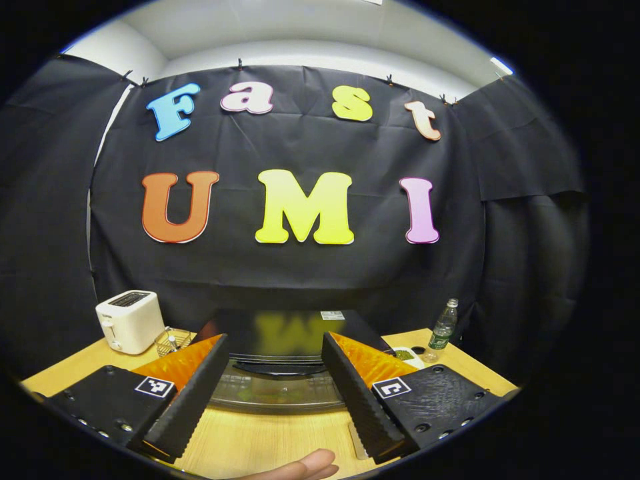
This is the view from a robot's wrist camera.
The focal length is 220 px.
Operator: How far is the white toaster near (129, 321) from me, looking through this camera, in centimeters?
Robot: 33 centimeters
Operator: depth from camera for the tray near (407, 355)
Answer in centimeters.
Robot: 49 centimeters
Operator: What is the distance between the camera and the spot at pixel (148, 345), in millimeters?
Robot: 383 millimeters
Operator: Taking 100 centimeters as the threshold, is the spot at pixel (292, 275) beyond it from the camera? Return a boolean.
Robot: False
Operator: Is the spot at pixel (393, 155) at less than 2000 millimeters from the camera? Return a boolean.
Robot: True
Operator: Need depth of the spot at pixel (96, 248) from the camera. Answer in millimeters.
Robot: 522 millimeters
